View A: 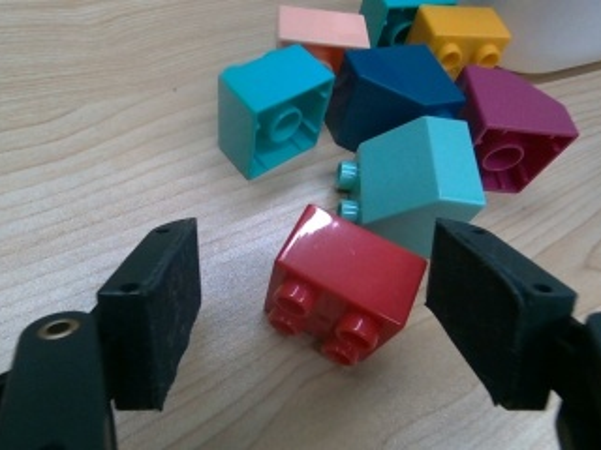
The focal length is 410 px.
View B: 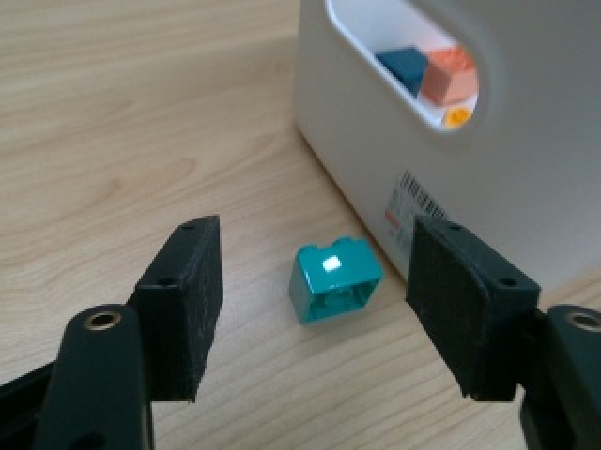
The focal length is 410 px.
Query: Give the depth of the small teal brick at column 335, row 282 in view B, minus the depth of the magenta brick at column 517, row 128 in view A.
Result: 3.6 centimeters
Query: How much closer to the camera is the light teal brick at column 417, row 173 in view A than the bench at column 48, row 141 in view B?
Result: 11.7 centimeters
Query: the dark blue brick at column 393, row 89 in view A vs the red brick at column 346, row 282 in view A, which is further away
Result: The dark blue brick
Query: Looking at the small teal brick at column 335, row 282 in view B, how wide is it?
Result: 4.0 centimeters
